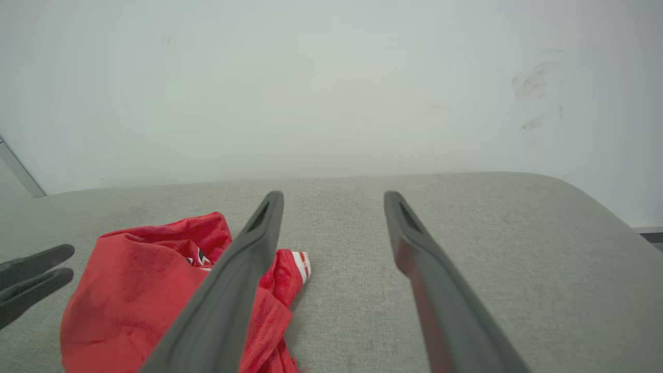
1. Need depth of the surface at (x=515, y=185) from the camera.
approximately 0.38 m
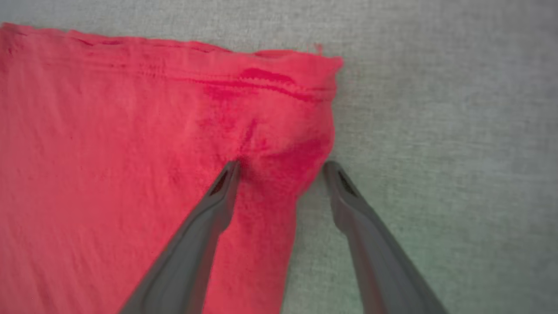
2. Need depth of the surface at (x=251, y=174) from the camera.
approximately 0.11 m
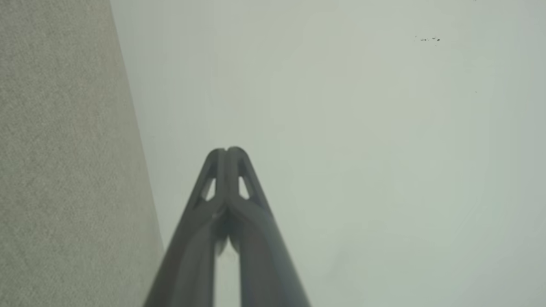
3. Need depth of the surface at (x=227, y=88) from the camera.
approximately 0.62 m
